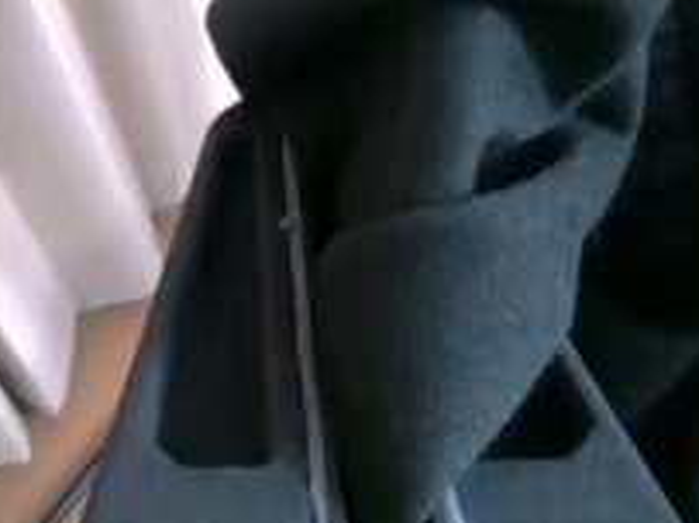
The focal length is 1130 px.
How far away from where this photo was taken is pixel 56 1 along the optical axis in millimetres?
1076

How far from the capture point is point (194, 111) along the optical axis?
52.04 inches

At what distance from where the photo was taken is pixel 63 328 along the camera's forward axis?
1.353 meters

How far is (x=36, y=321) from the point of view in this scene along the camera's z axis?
1243 millimetres

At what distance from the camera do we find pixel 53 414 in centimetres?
136.8

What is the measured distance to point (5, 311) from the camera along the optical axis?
45.12 inches

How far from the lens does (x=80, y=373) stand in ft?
4.619
